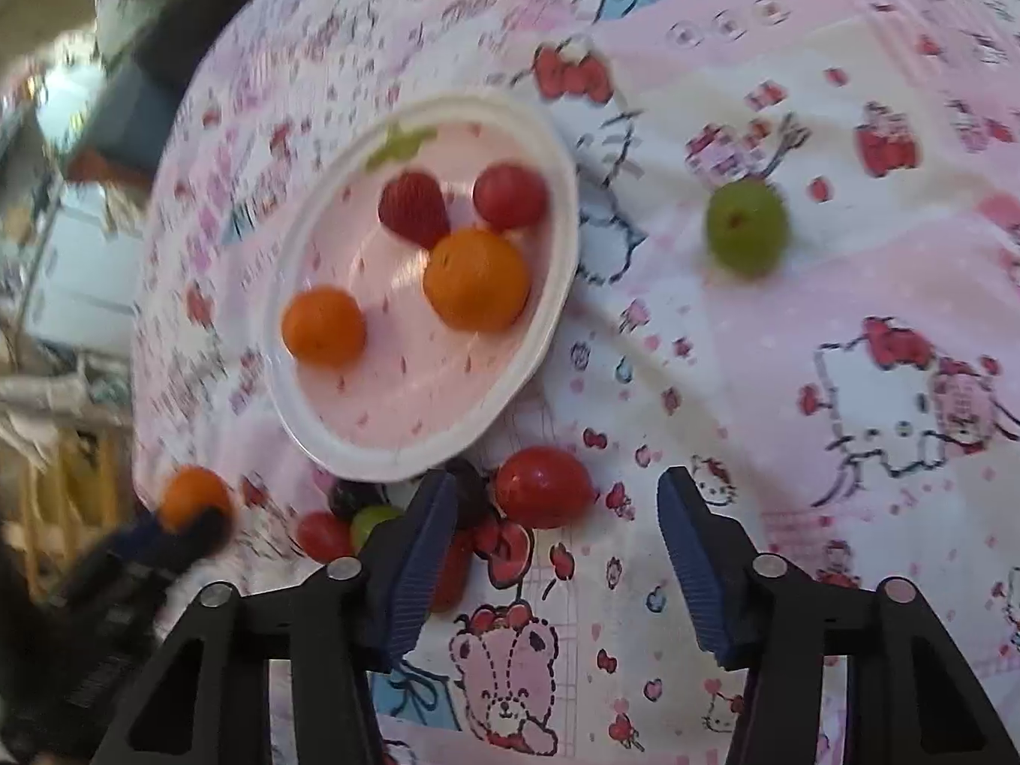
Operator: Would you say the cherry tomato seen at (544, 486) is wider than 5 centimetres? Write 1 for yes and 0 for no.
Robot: 0
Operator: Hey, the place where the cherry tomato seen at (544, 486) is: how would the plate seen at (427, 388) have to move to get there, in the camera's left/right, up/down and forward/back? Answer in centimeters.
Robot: Right 5.6 centimetres, then down 2.9 centimetres, then back 5.9 centimetres
